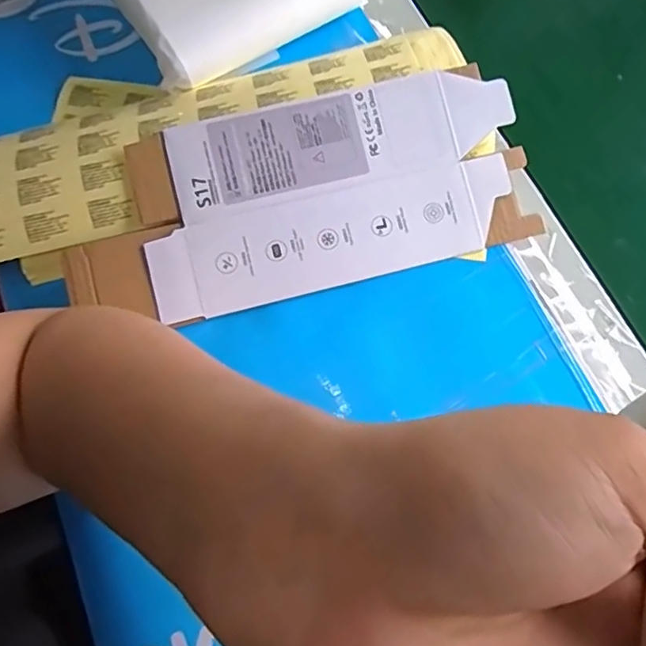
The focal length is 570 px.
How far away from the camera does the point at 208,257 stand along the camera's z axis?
13.56 inches

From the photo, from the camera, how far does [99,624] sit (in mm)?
313

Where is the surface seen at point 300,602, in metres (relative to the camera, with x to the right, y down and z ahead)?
(-0.004, 0.051, 0.111)

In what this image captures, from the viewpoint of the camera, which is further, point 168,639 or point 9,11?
point 9,11

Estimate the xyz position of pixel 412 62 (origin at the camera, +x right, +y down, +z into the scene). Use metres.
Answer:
(0.057, -0.169, 0.350)

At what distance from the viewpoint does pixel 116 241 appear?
0.352 m

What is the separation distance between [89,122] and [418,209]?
216 mm

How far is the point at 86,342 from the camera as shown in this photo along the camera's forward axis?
0.250 metres

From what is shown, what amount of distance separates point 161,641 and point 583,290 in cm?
30.0

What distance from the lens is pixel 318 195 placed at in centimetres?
34.6

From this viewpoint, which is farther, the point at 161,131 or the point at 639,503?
the point at 161,131

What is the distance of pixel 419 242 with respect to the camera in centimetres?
34.2

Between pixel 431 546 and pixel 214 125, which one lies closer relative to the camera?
pixel 431 546

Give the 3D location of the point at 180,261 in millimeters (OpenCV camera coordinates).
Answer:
(-83, -38, 346)

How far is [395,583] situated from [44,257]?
328 millimetres

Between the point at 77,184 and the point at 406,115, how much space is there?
0.205 metres

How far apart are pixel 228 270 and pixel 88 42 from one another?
21.8 centimetres

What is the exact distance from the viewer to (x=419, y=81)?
0.343m

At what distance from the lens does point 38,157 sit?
0.362 meters

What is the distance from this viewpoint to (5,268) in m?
0.364

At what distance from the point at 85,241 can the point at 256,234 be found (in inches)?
4.03

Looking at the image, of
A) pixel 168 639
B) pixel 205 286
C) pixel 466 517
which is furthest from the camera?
pixel 205 286

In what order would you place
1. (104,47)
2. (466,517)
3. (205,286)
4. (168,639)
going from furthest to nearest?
(104,47) → (205,286) → (168,639) → (466,517)
